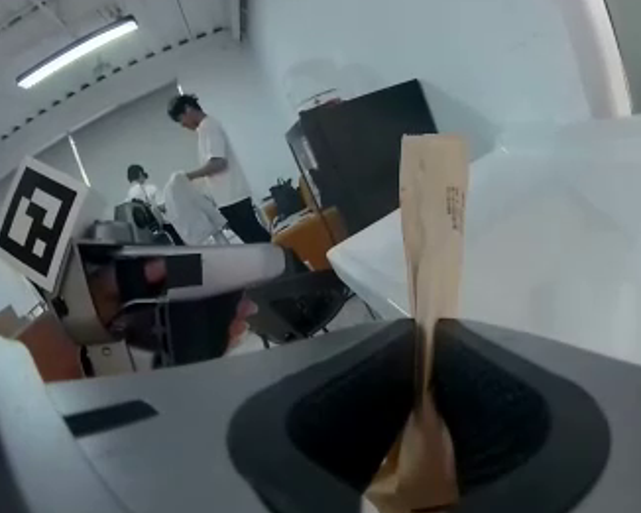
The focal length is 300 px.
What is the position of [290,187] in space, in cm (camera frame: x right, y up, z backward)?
(-34.2, 71.4, -324.7)

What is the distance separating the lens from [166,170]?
3.76m

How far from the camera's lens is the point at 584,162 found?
345 millimetres

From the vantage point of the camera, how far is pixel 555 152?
1.404ft

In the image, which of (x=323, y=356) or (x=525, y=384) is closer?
(x=525, y=384)

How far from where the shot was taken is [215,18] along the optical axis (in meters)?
2.83

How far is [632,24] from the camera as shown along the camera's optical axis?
238 millimetres

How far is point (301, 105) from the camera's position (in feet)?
3.88

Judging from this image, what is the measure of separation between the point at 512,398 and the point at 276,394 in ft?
0.19

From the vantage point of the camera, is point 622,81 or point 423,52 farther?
point 423,52

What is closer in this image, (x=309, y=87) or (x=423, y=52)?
(x=423, y=52)

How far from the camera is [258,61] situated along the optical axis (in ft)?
10.06

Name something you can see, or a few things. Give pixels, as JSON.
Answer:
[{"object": "sleeve", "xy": [431, 248]}]

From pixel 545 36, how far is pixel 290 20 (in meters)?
1.76

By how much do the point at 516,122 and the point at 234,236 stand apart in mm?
2052

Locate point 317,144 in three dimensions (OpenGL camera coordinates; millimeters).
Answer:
(-19, 291, -773)

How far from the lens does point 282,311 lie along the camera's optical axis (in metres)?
1.12

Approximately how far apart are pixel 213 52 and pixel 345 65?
2.89 meters
